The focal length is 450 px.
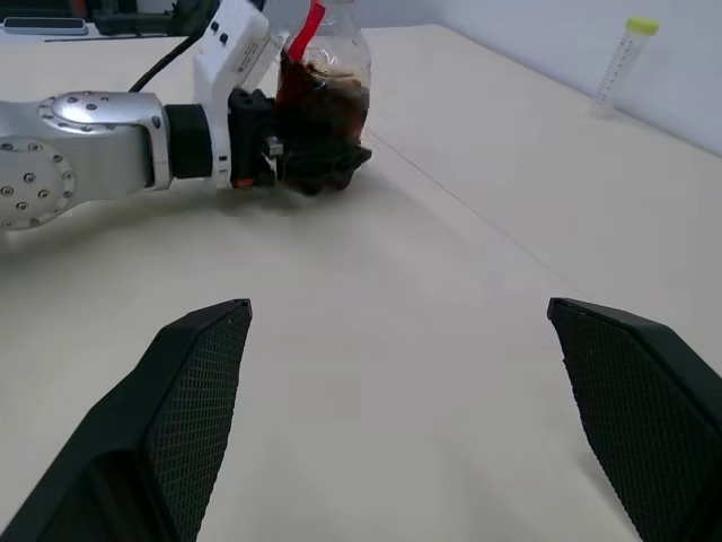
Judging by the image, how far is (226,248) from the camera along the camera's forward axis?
0.968ft

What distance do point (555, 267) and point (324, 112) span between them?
200 mm

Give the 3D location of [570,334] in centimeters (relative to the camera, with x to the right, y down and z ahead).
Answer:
(4.6, 1.3, 9.4)

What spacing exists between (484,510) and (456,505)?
1.3cm

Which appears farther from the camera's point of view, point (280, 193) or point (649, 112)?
point (649, 112)

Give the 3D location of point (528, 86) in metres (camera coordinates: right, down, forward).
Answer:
(0.247, -0.262, 0.626)

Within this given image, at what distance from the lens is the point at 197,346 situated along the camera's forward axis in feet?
0.239

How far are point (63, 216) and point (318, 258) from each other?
0.571 feet

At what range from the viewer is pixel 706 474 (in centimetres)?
5.8

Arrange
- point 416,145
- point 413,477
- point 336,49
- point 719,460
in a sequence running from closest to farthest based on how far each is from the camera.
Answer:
point 719,460
point 413,477
point 336,49
point 416,145

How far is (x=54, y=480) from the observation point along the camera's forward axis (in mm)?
53

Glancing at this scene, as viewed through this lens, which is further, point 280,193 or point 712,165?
point 712,165

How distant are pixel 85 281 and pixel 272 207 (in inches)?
5.24

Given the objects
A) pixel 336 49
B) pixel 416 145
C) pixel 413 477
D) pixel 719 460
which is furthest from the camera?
pixel 416 145

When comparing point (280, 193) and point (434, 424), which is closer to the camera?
point (434, 424)

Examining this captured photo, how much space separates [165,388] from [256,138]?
254 mm

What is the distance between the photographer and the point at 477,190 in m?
0.394

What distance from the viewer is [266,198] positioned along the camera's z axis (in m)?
0.340

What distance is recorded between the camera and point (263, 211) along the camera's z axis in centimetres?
32.8

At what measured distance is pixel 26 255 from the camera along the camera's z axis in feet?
0.877

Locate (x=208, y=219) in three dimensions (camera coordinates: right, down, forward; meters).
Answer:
(-0.103, -0.037, 0.314)

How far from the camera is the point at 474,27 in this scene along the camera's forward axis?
0.739 meters

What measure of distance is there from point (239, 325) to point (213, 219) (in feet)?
0.775
